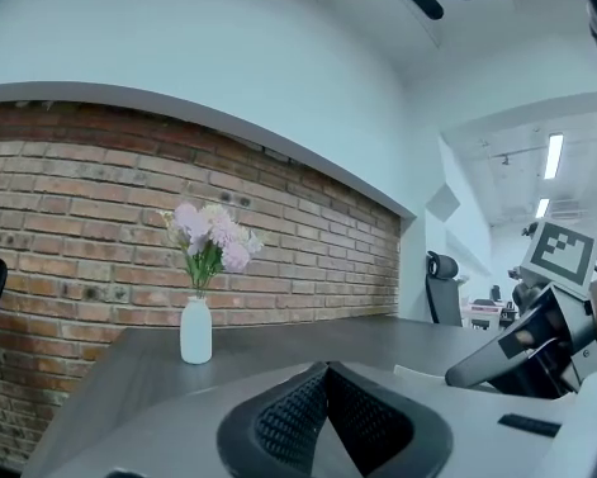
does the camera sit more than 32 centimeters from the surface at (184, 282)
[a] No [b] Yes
b
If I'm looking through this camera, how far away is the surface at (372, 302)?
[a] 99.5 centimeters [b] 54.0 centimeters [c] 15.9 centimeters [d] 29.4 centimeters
a
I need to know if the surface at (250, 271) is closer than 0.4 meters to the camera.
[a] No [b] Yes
a
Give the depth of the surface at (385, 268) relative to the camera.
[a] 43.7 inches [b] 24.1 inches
a
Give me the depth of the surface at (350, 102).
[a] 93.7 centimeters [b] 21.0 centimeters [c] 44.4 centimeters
a
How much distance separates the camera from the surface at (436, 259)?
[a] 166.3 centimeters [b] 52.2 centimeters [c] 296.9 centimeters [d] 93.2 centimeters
d
